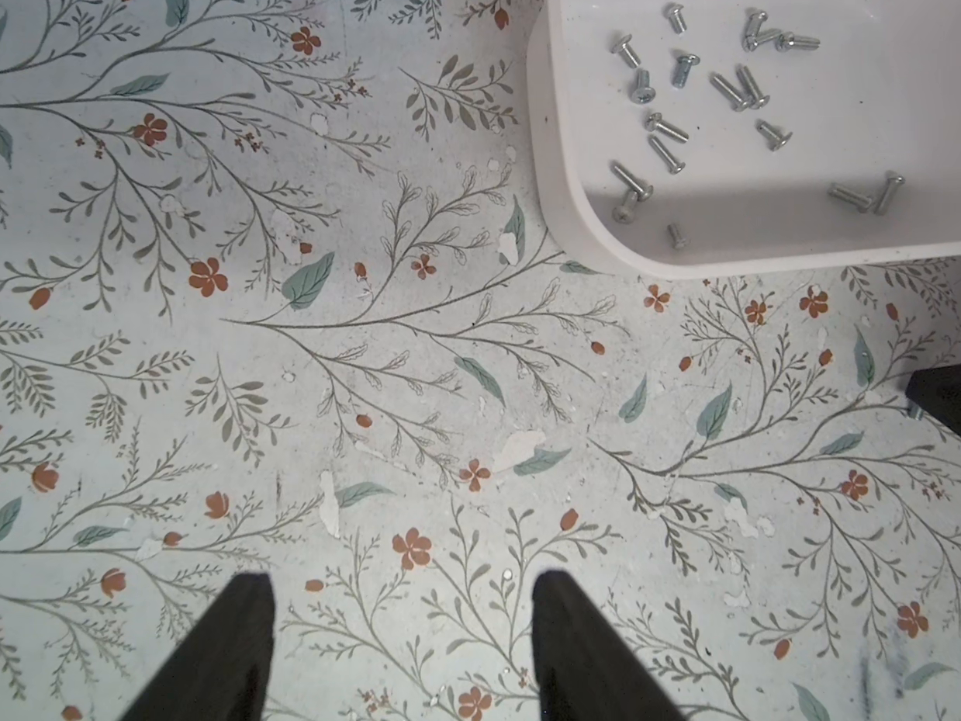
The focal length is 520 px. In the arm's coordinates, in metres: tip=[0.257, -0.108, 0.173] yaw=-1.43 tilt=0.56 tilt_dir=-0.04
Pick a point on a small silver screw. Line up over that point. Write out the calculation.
Small silver screw: pixel (656, 122)
Going straight down, the gripper lands at: (379, 443)
Error right in the image: about 0.152 m
Error up in the image: about 0.158 m
Image right, in the arm's axes = (cos(yaw), sin(yaw)) = (cos(-1.43), sin(-1.43)) = (0.140, -0.990)
Image up, in the arm's axes = (-sin(yaw), cos(yaw)) = (0.990, 0.140)
Move = error right * image right + error up * image up = 0.152 * (0.140, -0.990) + 0.158 * (0.990, 0.140) = (0.178, -0.128) m
Target = tip + move = (0.257, -0.108) + (0.178, -0.128) = (0.435, -0.236) m
Distance to move = sqrt(0.178^2 + (-0.128)^2) = 0.219 m
Lined up to begin with (within 0.02 m)? 0.219 >= 0.02, so no
